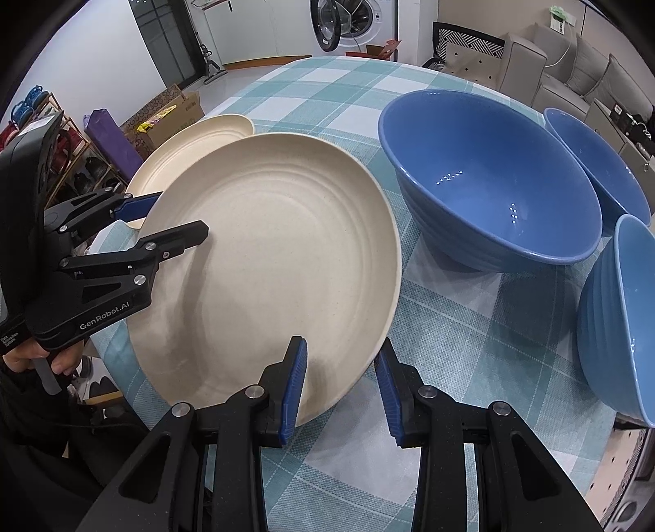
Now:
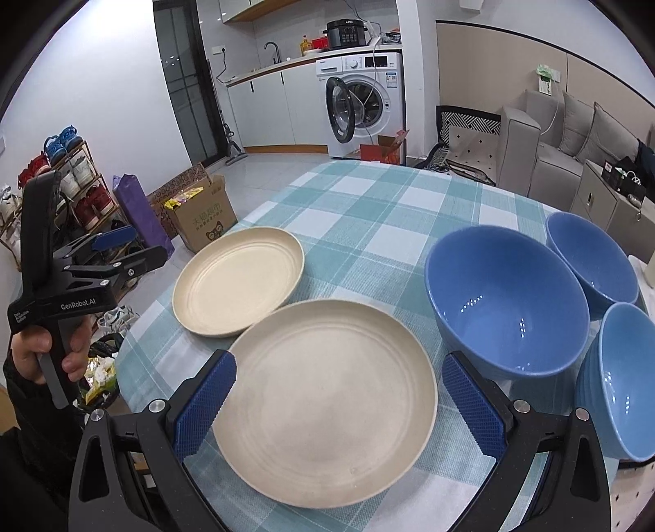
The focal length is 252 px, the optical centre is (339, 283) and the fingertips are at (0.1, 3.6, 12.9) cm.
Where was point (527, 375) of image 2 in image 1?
[525, 255]
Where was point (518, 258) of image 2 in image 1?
[509, 136]
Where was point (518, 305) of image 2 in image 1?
[510, 192]
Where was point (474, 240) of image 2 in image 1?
[450, 104]
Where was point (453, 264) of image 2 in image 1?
[422, 128]
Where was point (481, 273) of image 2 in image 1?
[459, 146]
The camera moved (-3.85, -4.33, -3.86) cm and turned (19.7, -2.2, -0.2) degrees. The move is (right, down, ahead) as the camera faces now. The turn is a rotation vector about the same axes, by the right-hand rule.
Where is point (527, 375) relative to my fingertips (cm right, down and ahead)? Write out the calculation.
Match in image 1: (525, 255)
Lens distortion: too large to triangulate
Depth ≈ 12.2 cm
Right of the camera ≈ 12.3 cm
Down from the camera ≈ 6.1 cm
From the fingertips = (right, down, depth) - fingertips = (12.3, 6.1, 12.2) - (0.1, 3.6, 12.9) = (12.2, 2.5, -0.7) cm
Between the fingers? no
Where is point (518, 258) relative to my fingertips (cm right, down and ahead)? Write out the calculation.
Match in image 1: (509, 136)
Lens distortion: too large to triangulate
Depth ≈ 21.9 cm
Right of the camera ≈ 19.3 cm
Down from the camera ≈ -2.6 cm
From the fingertips = (right, down, depth) - fingertips = (19.3, -2.6, 21.9) - (0.1, 3.6, 12.9) = (19.2, -6.2, 9.0) cm
Between the fingers? no
